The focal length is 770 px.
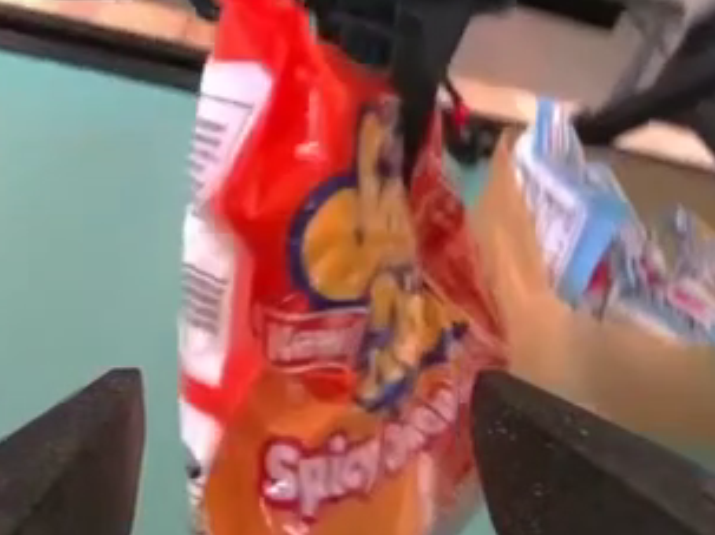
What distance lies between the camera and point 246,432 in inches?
3.97

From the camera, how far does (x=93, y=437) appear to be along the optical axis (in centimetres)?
7.8

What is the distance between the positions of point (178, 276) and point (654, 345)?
0.248 metres

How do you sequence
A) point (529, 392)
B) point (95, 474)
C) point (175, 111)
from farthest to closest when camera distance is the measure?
1. point (175, 111)
2. point (529, 392)
3. point (95, 474)

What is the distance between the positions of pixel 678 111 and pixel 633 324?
299 millimetres

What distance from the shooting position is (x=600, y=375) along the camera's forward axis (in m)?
0.422

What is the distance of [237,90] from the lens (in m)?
0.097

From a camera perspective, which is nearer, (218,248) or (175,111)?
(218,248)

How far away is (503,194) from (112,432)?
0.417 metres

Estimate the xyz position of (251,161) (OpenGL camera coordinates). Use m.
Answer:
(-0.014, 0.014, -0.097)

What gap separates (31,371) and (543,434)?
0.297 m

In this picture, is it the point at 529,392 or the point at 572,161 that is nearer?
the point at 529,392

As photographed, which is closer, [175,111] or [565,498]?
[565,498]

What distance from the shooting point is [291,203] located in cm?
9.9

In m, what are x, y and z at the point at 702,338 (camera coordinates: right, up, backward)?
(0.166, -0.035, -0.402)

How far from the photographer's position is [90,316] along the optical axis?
36.9 centimetres

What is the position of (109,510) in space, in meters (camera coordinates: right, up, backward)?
(-0.029, -0.028, -0.084)

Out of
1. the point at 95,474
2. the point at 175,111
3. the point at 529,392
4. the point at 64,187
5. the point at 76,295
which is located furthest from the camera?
the point at 175,111

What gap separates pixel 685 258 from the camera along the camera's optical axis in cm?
47.1

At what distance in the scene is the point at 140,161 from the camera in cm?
49.2

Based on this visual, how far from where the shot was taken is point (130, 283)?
0.397 meters
